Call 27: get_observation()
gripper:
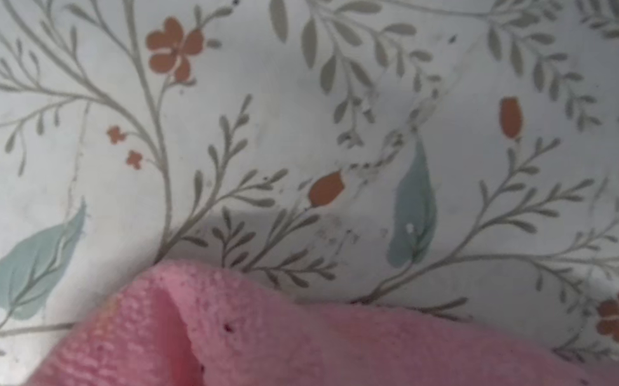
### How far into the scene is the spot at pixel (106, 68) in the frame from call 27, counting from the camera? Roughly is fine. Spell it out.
Ten centimetres

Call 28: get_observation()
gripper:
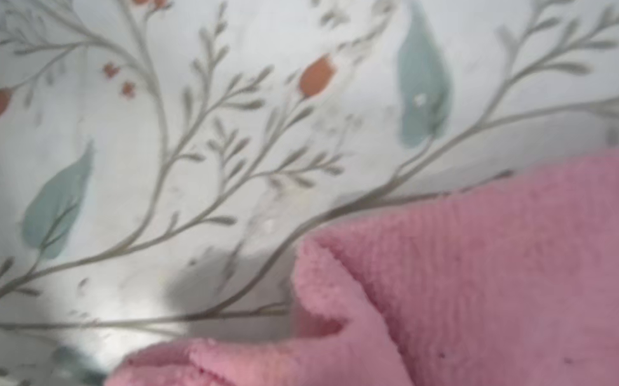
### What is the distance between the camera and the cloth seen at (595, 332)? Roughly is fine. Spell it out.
Nine centimetres

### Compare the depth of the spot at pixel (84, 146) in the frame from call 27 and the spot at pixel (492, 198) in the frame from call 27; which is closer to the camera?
The spot at pixel (84, 146) in the frame from call 27

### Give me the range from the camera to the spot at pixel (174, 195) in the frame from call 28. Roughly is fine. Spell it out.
Eleven centimetres

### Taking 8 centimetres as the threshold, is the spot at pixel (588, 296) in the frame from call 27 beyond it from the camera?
Yep

